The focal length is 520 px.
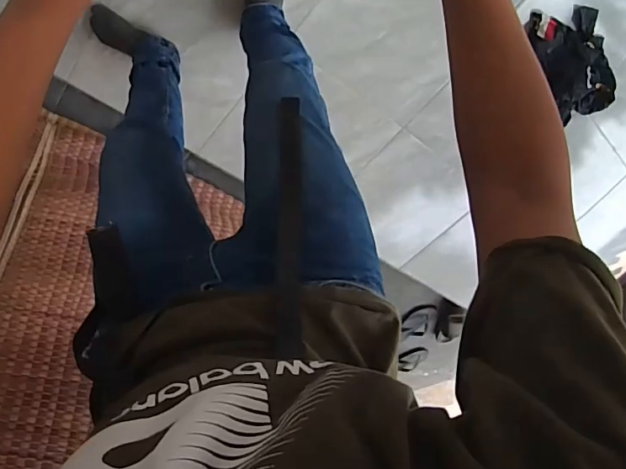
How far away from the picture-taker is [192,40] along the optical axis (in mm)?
1191

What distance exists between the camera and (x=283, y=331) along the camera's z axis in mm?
445

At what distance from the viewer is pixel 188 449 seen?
0.899 ft

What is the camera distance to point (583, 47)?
1.199 meters

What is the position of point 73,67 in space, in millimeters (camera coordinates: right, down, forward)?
(-592, -416, 1144)

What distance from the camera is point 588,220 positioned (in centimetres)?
170.7

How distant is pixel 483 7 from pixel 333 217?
29.9 cm

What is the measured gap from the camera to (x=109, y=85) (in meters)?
1.164

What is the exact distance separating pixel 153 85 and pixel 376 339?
2.451 feet

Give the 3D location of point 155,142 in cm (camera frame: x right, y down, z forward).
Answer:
(-25.2, -14.8, 79.5)

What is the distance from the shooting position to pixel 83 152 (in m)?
1.258

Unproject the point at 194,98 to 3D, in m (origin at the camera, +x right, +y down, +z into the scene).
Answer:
(-0.301, -0.353, 1.280)

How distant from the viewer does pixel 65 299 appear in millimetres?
985

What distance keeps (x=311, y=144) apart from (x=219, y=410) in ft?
1.292

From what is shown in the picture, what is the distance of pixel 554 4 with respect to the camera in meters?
1.156
